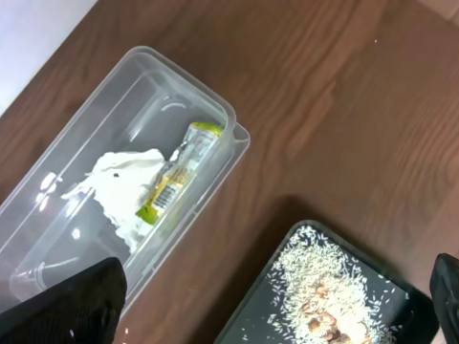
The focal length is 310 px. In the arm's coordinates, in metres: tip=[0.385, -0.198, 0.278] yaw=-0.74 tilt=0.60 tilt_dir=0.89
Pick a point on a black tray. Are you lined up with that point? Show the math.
Black tray: pixel (406, 311)
Spot straight below the gripper: (282, 239)
Error right in the picture ≈ 0.147 m
Error up in the picture ≈ -0.082 m
Picture right, in the arm's axes = (cos(yaw), sin(yaw)) = (cos(-0.74), sin(-0.74)) = (0.738, -0.674)
Picture up, in the arm's axes = (-sin(yaw), cos(yaw)) = (0.674, 0.738)
Move = error right × picture right + error up × picture up = 0.147 × (0.738, -0.674) + (-0.082) × (0.674, 0.738) = (0.053, -0.160) m
Target = tip + move = (0.385, -0.198) + (0.053, -0.160) = (0.438, -0.358) m
Length of the move = √(0.053² + (-0.160)²) = 0.169 m
Lined up (within 0.02 m)? 0.169 ≥ 0.02, so no
